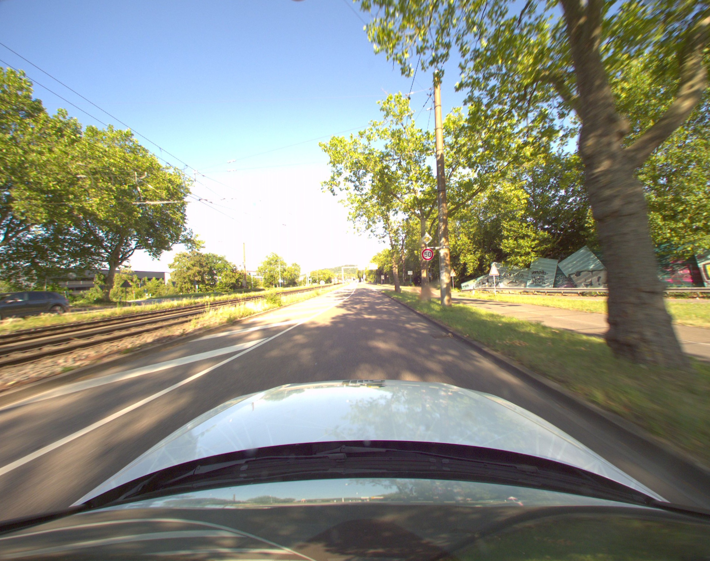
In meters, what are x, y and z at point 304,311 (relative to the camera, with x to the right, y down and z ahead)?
(-2.97, 1.69, 14.16)

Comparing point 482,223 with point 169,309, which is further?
point 482,223

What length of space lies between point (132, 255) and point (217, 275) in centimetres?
4293

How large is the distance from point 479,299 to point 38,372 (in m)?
21.9

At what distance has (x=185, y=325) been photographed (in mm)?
8857

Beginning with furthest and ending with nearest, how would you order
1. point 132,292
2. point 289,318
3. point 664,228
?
1. point 132,292
2. point 664,228
3. point 289,318

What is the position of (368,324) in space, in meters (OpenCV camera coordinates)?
(0.28, 1.57, 9.32)

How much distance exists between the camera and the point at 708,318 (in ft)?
27.2

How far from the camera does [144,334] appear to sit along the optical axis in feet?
27.9

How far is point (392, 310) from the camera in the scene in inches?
541

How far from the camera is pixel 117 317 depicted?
13419 millimetres

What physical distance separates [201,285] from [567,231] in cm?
7673

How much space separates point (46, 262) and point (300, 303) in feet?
84.6

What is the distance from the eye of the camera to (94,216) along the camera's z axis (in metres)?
20.4

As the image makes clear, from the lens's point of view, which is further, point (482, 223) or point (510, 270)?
point (482, 223)

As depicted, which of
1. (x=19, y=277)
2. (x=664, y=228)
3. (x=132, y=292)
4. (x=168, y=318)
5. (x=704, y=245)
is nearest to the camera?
(x=168, y=318)

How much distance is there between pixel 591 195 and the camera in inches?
157

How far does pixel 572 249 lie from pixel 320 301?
28.2 metres

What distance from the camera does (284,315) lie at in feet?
40.4

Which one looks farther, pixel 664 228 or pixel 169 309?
pixel 664 228

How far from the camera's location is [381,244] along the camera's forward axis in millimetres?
30087

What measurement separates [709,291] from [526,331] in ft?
67.5

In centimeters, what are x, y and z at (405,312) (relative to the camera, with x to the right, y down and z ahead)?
(220, 159, 1282)
